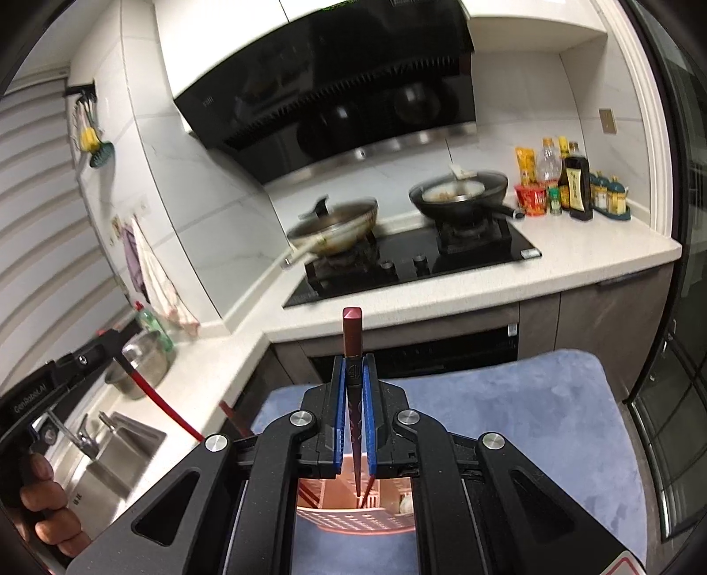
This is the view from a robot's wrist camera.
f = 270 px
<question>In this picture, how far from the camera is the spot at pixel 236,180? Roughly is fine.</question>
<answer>916 mm.</answer>
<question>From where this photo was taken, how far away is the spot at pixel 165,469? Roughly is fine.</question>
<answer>366 mm.</answer>
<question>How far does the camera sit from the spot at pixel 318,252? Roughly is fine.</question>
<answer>817 mm.</answer>
